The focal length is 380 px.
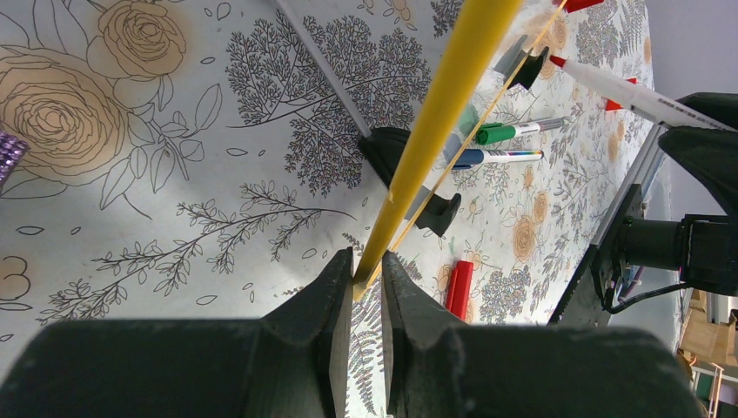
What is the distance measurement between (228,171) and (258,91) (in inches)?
1.49

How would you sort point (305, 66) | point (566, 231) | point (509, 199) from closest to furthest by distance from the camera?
1. point (305, 66)
2. point (509, 199)
3. point (566, 231)

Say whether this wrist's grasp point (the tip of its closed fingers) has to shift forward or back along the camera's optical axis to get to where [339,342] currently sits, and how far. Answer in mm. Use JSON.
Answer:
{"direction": "back", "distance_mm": 62}

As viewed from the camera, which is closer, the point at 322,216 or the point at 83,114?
the point at 83,114

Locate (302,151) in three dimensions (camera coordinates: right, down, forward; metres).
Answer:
(-0.033, -0.030, 0.180)

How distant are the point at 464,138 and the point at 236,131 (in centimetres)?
16.3

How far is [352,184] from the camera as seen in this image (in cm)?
20.1

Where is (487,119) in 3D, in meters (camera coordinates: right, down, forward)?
(0.089, -0.071, 0.285)

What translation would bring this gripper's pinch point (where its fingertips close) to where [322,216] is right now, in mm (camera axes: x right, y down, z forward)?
(-22, -17, 40)

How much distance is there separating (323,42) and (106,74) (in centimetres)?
9.6

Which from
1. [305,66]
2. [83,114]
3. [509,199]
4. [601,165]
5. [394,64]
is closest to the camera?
[83,114]

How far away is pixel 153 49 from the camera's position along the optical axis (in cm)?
13.6

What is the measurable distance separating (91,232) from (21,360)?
11.5 cm

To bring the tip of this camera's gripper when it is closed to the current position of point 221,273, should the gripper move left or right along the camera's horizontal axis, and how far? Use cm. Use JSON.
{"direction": "left", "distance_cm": 6.1}

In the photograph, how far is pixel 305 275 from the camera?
0.604 feet

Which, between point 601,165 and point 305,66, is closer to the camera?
point 305,66

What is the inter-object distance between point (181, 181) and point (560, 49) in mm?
373

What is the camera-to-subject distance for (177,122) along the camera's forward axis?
0.466 ft

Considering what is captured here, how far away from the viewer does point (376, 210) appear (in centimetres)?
21.3

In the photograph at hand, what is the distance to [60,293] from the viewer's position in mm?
121

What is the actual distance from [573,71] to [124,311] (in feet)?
0.647

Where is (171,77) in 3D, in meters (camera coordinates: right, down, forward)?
(-0.075, -0.051, 0.140)

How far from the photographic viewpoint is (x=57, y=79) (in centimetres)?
11.8

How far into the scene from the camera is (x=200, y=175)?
149mm

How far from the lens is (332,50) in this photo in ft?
0.618

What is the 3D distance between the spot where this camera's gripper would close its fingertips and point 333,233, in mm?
49

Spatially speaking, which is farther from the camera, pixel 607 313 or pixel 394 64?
pixel 607 313
